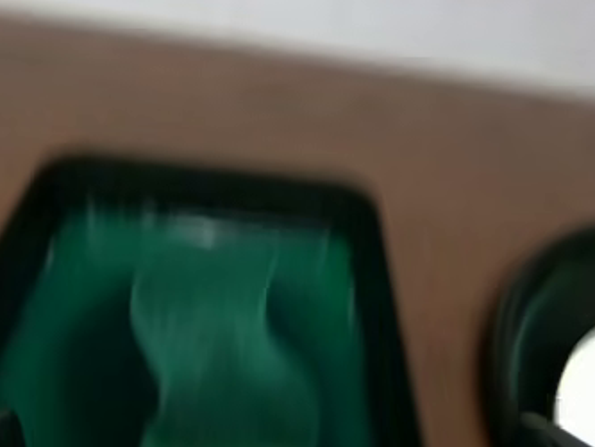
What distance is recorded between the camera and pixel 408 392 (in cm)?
25.1

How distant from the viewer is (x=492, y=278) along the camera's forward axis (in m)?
0.351

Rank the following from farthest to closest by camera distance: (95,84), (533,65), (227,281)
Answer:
(533,65), (95,84), (227,281)

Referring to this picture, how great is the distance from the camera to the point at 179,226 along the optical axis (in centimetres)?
34.3

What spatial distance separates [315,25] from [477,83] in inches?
6.58

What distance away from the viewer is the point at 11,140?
38.7cm

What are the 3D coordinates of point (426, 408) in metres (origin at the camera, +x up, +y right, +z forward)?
(-0.086, 0.059, 0.270)

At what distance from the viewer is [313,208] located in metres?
0.352

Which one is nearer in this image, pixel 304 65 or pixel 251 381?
pixel 251 381

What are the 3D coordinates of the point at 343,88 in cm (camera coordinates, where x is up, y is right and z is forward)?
(12.0, 4.1, 52.3)

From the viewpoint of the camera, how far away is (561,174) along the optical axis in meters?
0.461

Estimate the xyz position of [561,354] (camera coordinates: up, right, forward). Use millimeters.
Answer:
(-67, 134, 301)

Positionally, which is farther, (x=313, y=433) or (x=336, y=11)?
(x=336, y=11)

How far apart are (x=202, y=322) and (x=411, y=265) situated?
133mm

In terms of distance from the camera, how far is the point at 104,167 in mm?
336

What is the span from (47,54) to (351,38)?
281 millimetres

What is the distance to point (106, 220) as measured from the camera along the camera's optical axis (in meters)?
0.336

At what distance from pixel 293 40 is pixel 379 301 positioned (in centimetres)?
35.1

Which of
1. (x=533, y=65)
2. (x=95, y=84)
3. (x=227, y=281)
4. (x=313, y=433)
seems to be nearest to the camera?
(x=313, y=433)

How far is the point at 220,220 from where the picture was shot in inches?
13.81

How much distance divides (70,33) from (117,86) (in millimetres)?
116

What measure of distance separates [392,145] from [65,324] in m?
0.281
